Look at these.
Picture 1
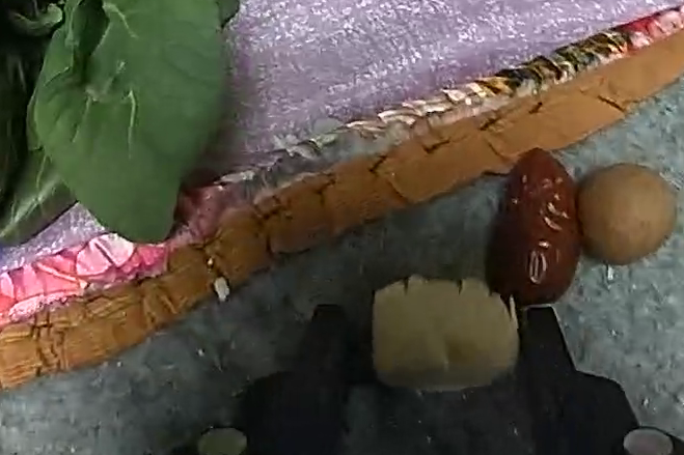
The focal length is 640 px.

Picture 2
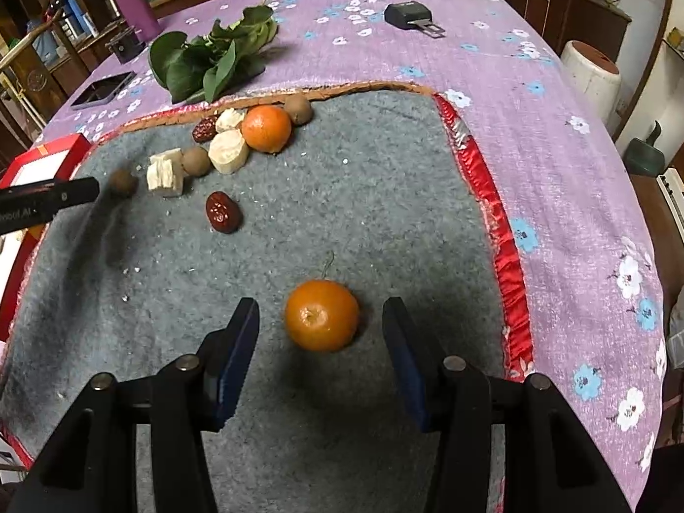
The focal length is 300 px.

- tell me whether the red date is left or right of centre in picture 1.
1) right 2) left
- 1)
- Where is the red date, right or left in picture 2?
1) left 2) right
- 1)
